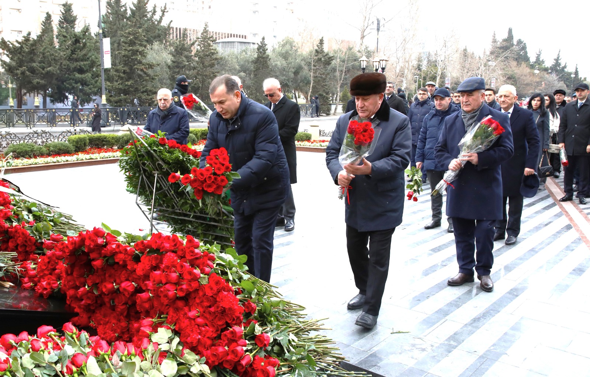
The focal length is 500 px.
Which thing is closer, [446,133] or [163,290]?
[163,290]

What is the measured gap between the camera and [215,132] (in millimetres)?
4223

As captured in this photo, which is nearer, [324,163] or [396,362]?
[396,362]

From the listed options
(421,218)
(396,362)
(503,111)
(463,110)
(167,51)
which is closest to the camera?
(396,362)

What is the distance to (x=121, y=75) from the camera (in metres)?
32.7

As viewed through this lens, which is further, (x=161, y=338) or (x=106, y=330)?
(x=106, y=330)

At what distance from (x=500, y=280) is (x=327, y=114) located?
140 ft

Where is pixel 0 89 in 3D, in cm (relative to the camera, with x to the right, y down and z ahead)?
(-2693, -901, 4600)

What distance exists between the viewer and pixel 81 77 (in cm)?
3728

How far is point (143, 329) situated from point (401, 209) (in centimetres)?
230

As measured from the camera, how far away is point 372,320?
3.88 meters

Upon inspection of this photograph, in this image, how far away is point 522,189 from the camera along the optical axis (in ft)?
20.5

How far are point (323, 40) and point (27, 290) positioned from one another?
1930 inches

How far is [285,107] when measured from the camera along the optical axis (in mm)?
6758

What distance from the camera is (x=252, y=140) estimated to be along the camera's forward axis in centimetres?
405

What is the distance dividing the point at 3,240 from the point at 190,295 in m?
1.81

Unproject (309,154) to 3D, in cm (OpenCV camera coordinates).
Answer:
(50, -115, 1692)

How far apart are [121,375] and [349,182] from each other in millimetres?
2292

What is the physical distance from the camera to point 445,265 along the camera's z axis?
18.1 ft

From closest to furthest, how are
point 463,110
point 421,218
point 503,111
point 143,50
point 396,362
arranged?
point 396,362, point 463,110, point 503,111, point 421,218, point 143,50

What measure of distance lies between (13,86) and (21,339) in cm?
4837

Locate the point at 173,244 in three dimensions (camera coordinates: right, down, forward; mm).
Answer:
(-584, 271, 2428)

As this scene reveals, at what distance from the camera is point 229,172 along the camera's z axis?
11.8ft
